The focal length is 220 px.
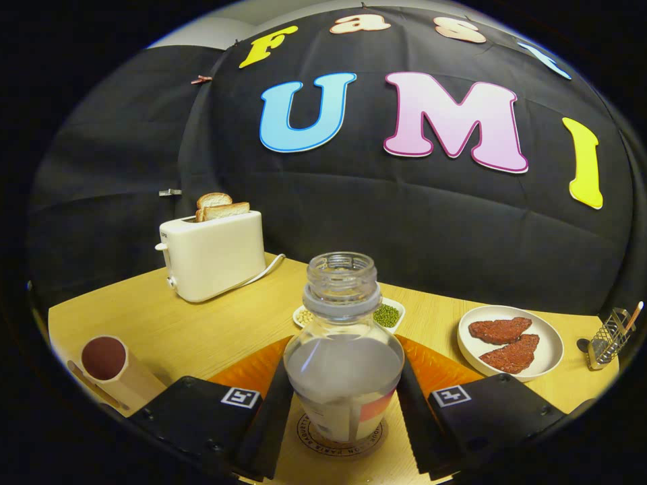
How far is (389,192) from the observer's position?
47.8cm

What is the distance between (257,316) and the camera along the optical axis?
339 millimetres

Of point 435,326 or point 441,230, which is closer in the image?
point 435,326

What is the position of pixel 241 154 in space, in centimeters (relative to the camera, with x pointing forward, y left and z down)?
(67.9, 29.2, -35.1)

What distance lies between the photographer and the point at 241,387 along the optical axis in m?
0.08

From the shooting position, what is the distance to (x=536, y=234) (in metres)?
0.32

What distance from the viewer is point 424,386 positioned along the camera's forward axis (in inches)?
2.78

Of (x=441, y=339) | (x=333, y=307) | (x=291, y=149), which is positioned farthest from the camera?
(x=291, y=149)

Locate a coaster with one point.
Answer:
(342, 450)

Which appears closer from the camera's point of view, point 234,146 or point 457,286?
point 457,286

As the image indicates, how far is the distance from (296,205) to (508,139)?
1.924 feet

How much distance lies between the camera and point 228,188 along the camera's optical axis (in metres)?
0.74

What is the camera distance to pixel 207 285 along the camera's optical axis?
1.231ft

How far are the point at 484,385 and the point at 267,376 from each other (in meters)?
0.10

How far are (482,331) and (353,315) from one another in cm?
30.4

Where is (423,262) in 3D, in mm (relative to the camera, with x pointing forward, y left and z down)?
(472, -231, 52)

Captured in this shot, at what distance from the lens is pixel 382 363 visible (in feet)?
0.29

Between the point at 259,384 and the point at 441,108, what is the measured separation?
610 mm
